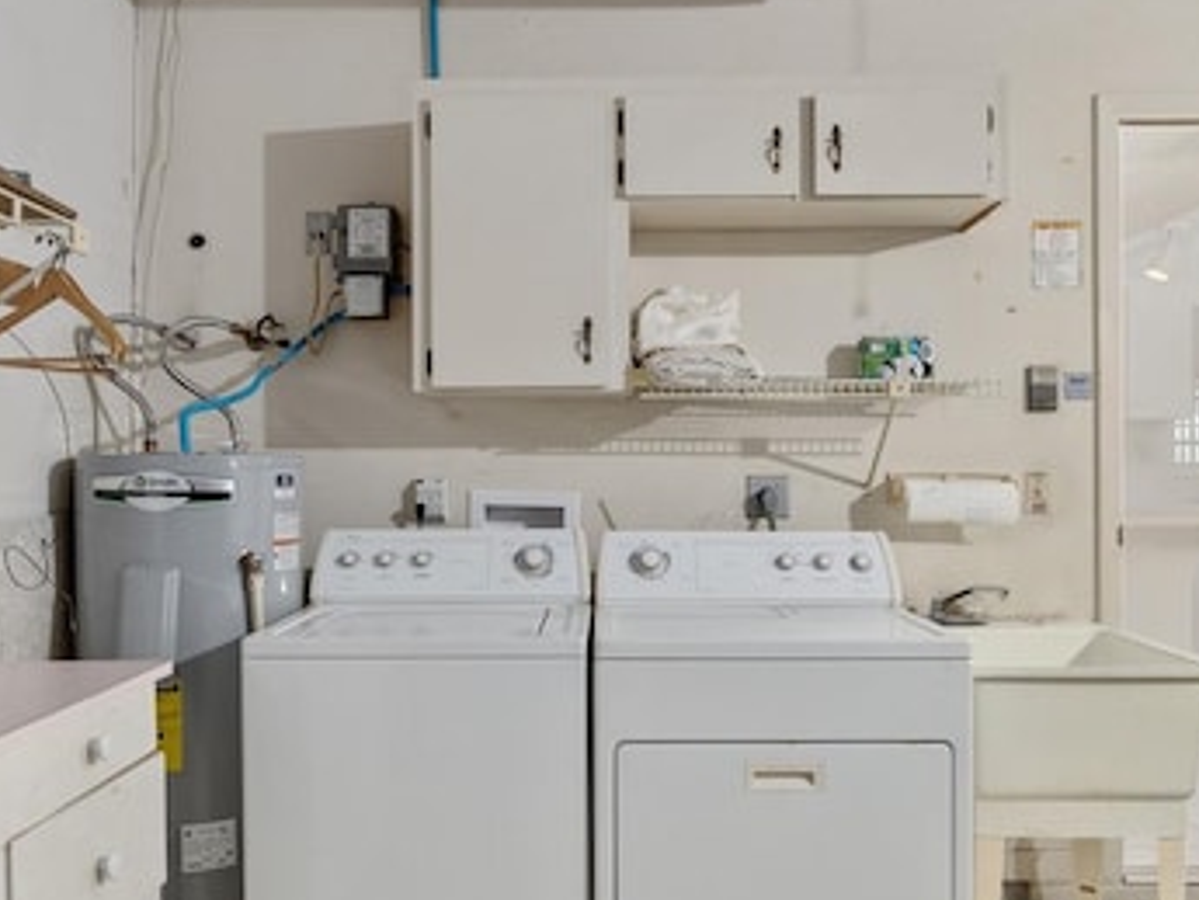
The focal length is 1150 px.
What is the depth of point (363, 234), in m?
2.826
